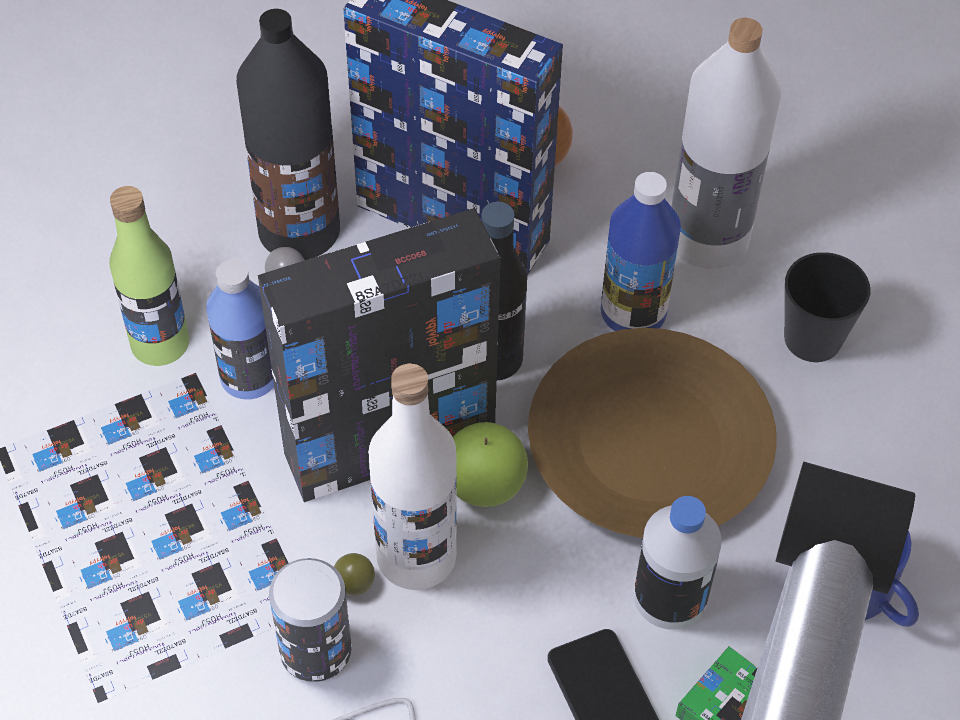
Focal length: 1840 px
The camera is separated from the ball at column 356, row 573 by 1.70 meters.
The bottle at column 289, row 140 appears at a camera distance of 1.79 meters.
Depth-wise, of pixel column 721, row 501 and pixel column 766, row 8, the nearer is pixel column 721, row 501.
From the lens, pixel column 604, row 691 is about 1.67 meters away.
